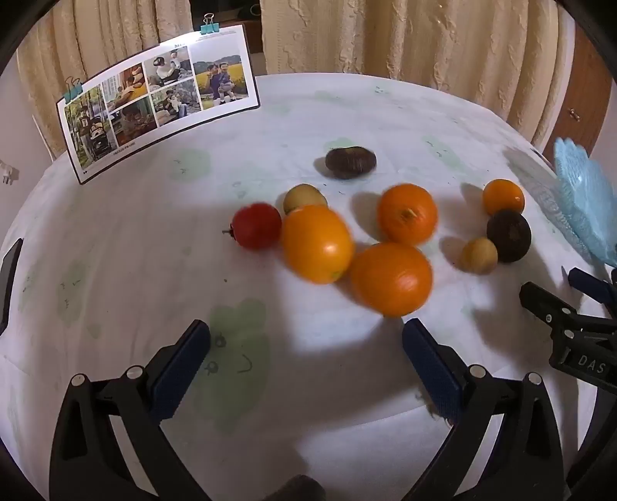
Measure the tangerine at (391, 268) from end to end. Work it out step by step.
Physical span: about 3.4 cm
Opposite edges: (391, 242), (391, 316)
Apparent span = 316 - 242 = 74 px
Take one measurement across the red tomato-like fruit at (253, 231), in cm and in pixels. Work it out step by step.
Physical span: about 2.9 cm
Opposite edges: (244, 247), (270, 204)
Apparent span = sqrt((270 - 244)^2 + (247 - 204)^2) = 50 px
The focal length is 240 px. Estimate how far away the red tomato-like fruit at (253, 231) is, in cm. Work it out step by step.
Distance = focal length * physical span / apparent span = 240 * 2.9 / 50 = 13.9 cm
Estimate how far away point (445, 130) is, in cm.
26.3
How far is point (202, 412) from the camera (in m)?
0.087
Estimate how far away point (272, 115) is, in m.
0.269
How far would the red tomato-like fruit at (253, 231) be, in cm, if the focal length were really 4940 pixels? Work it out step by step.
Distance = focal length * physical span / apparent span = 4940 * 2.9 / 50 = 286.5 cm
